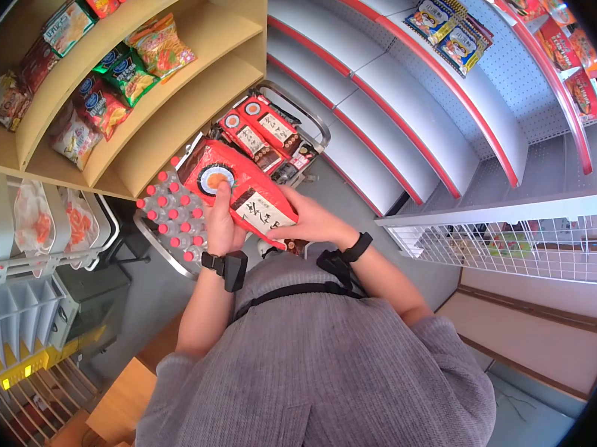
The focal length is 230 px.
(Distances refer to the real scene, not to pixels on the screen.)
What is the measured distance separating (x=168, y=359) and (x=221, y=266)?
20.2 cm

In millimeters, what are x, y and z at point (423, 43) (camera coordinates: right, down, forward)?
(391, -539, 451)

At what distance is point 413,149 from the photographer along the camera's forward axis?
3.634 ft

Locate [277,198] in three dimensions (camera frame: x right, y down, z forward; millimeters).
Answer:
(-36, -43, 386)

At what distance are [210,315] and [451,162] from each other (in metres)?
1.085

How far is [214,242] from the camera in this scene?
37.9 centimetres

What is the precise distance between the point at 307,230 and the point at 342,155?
3.650ft

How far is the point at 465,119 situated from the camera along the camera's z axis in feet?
2.561

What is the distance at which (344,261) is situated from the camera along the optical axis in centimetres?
42.5

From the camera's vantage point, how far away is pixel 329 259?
43.3cm

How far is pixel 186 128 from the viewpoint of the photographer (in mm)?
869

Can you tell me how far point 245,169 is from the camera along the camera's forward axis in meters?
0.350

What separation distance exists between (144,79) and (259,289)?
0.697 metres

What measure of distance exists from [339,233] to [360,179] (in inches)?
43.93

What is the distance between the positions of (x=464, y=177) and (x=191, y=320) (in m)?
1.185

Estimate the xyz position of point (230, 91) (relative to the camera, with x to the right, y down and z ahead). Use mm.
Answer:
(-294, -588, 863)

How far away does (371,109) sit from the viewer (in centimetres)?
108.3

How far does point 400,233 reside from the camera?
1414 mm
